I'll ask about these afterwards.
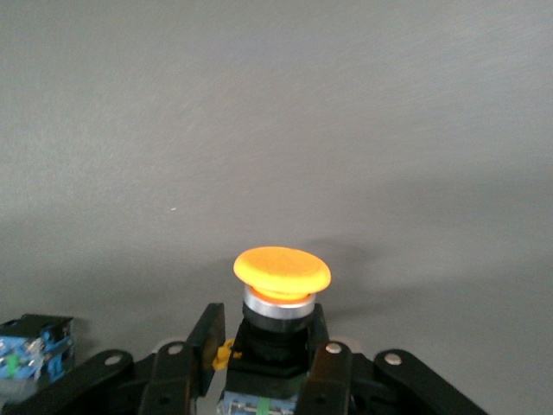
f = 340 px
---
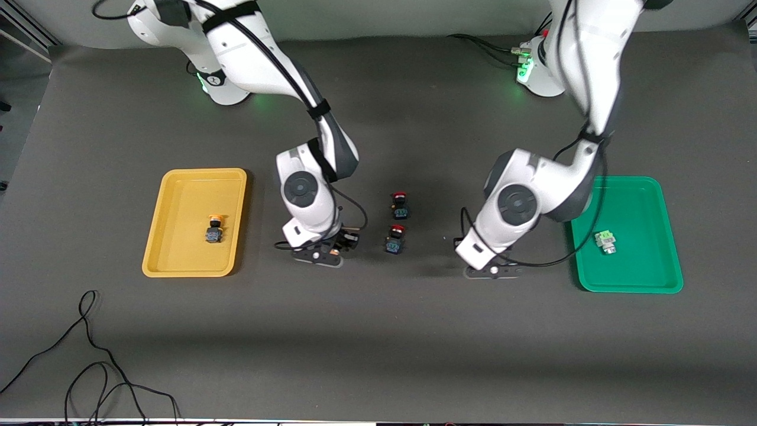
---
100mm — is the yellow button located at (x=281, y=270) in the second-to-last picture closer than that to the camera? No
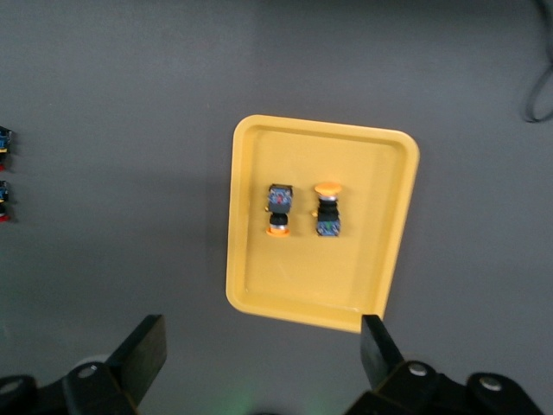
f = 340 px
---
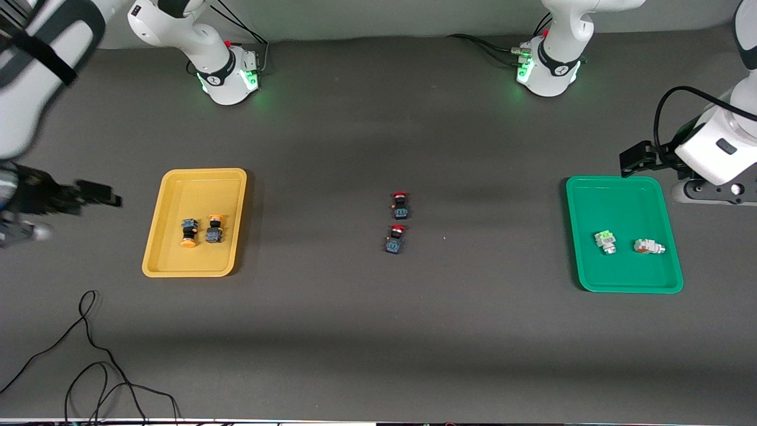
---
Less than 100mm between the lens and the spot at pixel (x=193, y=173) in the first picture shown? No
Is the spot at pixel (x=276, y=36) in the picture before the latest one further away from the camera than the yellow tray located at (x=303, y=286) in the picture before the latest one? No
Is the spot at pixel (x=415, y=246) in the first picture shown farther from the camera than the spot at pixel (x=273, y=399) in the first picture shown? Yes
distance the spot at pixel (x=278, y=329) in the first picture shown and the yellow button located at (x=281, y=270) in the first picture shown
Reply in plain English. The straight-line distance between the spot at pixel (x=278, y=329) in the first picture shown and the yellow button located at (x=281, y=270) in the first picture shown is 23mm.
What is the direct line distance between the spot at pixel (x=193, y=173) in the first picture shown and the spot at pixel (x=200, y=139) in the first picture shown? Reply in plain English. The segment joining the spot at pixel (x=193, y=173) in the first picture shown and the spot at pixel (x=200, y=139) in the first picture shown has a length of 20mm.
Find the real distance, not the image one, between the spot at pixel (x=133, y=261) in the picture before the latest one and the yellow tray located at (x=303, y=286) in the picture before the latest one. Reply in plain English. The real-world distance between the spot at pixel (x=133, y=261) in the picture before the latest one and the yellow tray located at (x=303, y=286) in the picture before the latest one is approximately 320mm.
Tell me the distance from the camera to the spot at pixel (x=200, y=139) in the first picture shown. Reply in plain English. From where the picture was taken, the spot at pixel (x=200, y=139) in the first picture shown is about 194mm away.
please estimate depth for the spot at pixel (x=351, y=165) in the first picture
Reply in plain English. The spot at pixel (x=351, y=165) in the first picture sits 189mm from the camera.
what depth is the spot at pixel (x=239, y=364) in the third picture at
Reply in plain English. Seen from the camera, the spot at pixel (x=239, y=364) in the third picture lies at a depth of 654mm.
